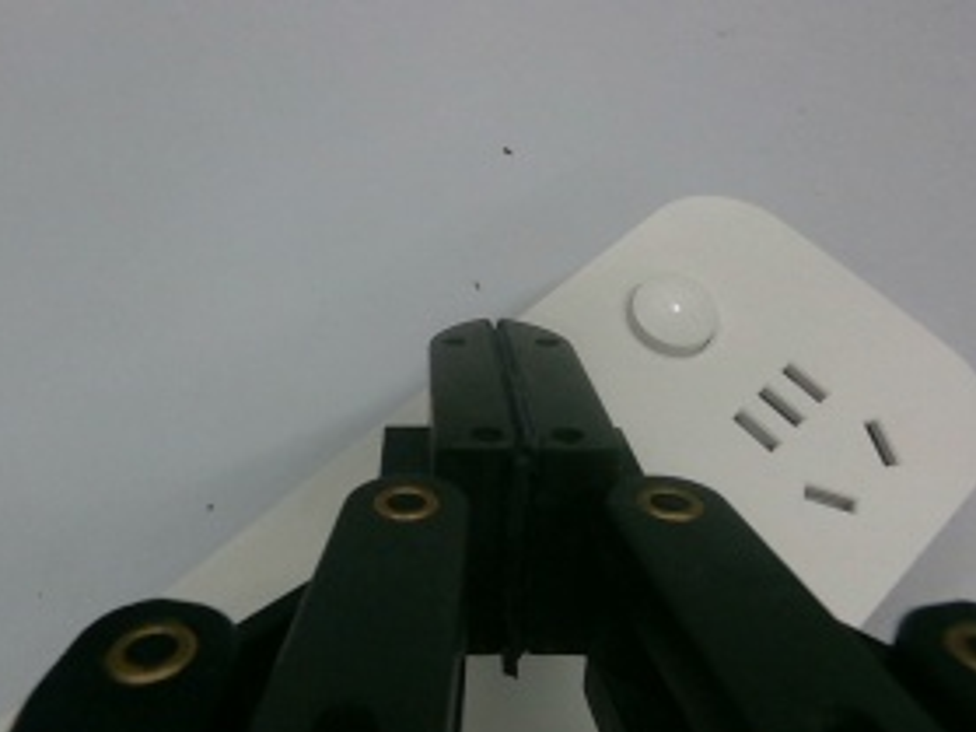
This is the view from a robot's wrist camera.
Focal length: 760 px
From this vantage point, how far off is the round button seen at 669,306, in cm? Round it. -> About 12 cm
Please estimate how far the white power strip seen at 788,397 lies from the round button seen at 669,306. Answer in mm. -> About 23 mm
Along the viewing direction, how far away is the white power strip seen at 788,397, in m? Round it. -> About 0.12 m
